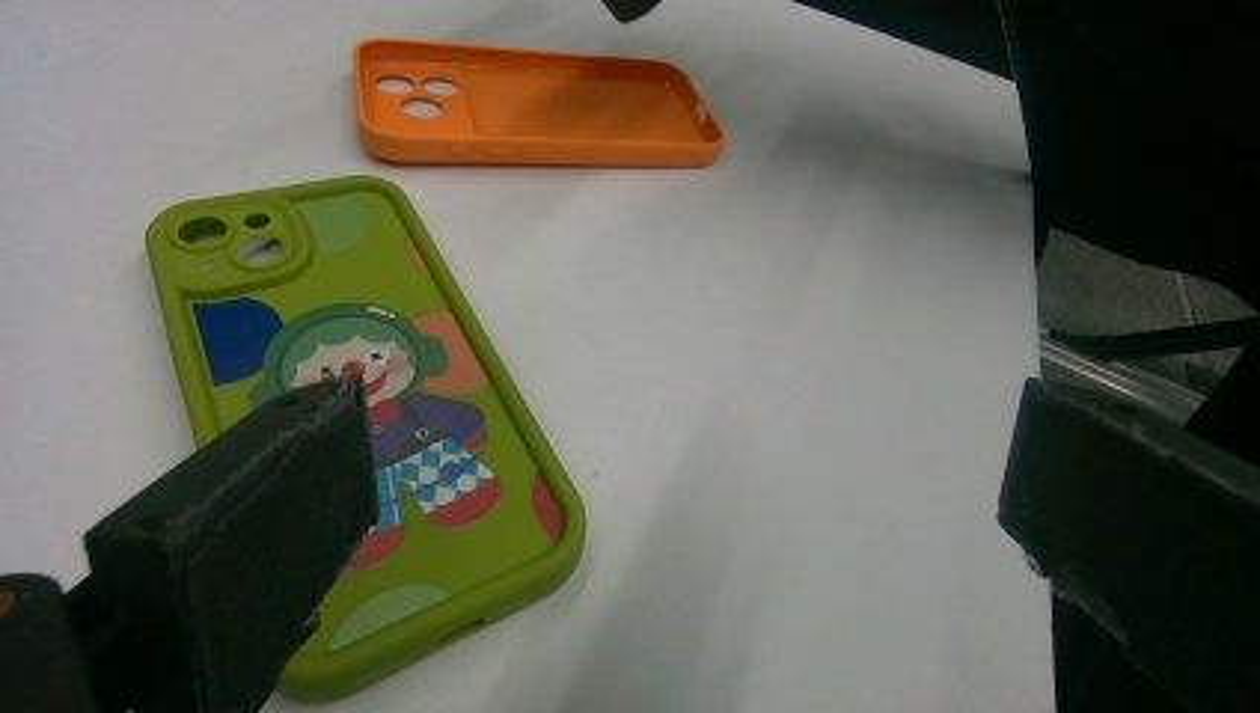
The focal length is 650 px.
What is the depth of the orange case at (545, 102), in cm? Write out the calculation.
Physical size ~ 15.3 cm
Opposite edges: (357, 100), (705, 105)
Apparent size = sqrt((705 - 357)**2 + (105 - 100)**2) = 348 px
Distance = focal length * physical size / apparent size = 650 * 15.3 / 348 = 28.6 cm
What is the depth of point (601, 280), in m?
0.227
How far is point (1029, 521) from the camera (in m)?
0.081
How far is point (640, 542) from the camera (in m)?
0.169
